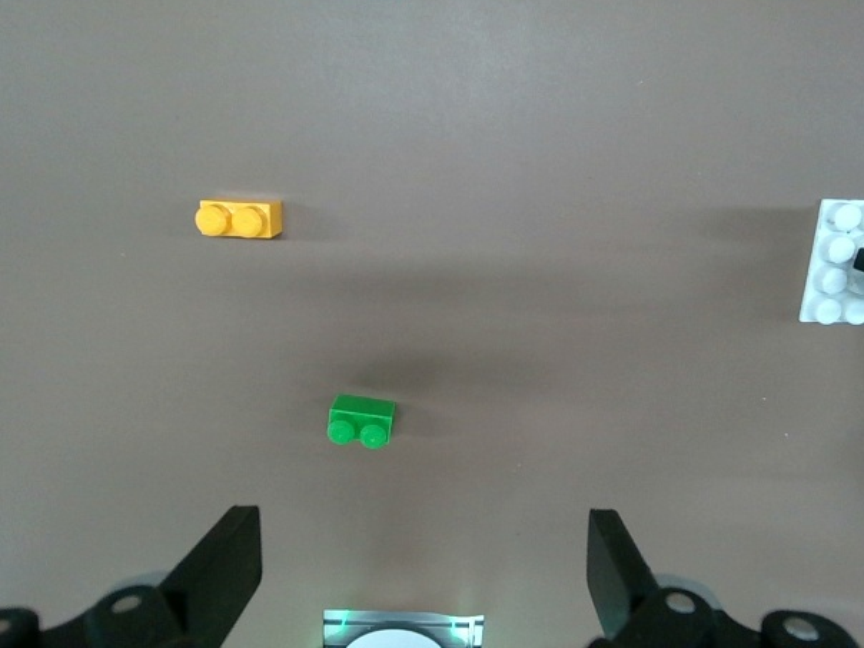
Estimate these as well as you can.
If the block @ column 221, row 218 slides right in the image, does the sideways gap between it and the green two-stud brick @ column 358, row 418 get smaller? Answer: yes
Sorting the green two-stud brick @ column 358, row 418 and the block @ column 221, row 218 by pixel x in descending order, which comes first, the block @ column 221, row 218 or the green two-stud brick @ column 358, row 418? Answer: the green two-stud brick
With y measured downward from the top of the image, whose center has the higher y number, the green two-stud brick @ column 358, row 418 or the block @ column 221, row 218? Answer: the green two-stud brick
